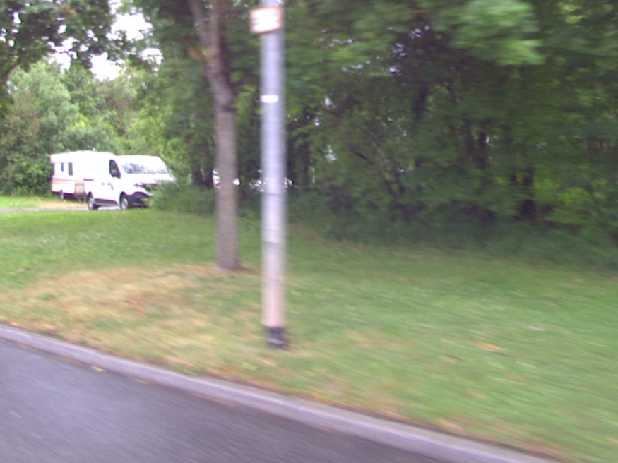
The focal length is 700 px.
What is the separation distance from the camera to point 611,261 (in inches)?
390

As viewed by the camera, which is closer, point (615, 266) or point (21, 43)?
point (615, 266)

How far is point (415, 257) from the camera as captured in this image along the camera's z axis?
35.0 ft

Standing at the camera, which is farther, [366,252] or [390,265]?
[366,252]

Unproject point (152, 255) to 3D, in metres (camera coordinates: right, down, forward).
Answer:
(-2.36, 0.35, 10.49)

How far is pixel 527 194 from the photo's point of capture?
445 inches

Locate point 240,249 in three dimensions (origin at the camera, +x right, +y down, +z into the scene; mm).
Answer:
(-1088, 277, 11073)

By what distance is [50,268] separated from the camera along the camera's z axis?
374 inches

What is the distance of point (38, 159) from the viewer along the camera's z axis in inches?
1425

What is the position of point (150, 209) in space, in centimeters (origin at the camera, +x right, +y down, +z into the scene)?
(-439, -57, 1909)

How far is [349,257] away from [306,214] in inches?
194

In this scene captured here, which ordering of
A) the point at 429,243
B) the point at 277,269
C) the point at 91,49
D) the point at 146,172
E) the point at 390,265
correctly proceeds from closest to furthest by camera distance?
the point at 277,269 → the point at 390,265 → the point at 429,243 → the point at 91,49 → the point at 146,172

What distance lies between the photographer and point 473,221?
12.1 metres

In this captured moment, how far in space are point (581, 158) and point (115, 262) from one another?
272 inches

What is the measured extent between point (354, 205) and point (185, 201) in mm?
6870

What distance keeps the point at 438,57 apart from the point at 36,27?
24.7 ft

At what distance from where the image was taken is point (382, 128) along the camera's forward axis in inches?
485

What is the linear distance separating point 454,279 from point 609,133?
3553mm

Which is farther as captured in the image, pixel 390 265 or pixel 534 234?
pixel 534 234

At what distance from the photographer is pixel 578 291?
8.01 meters

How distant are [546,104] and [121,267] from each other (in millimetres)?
7323

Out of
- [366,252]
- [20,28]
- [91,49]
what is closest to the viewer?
[366,252]

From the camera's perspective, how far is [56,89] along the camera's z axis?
123ft
